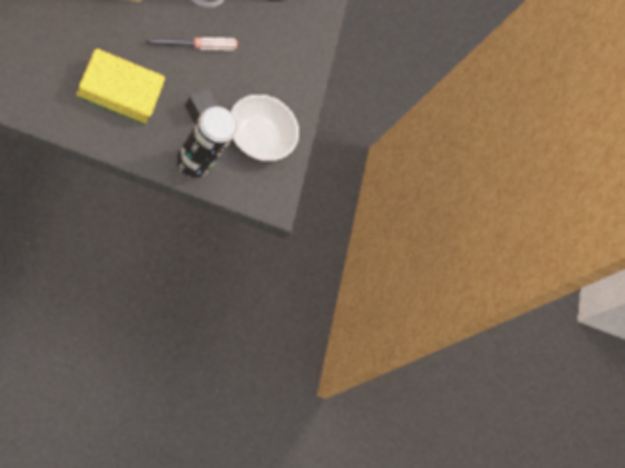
> Determine whether the sponge at (121, 86) is positioned at a distance of less than 2 ft from the camera.
(A) No
(B) Yes
A
> Say the depth of the point at (222, 264).
(A) 12.4 ft
(B) 3.7 ft
(C) 6.8 ft
C
> When you look at this picture and think about how far things are from the camera, which would you say is nearer, the point at (23, 182) or the can at (207, 142)?
(A) the point at (23, 182)
(B) the can at (207, 142)
B
> Find the depth of the point at (197, 100).
(A) 4.5 ft
(B) 6.5 ft
(C) 9.6 ft
A
> Depth to the point at (119, 197), please.
(A) 9.3 ft
(B) 6.6 ft
(C) 4.7 ft
B
> between the point at (272, 367) and the point at (106, 92) which is further from camera
(A) the point at (272, 367)
(B) the point at (106, 92)
A
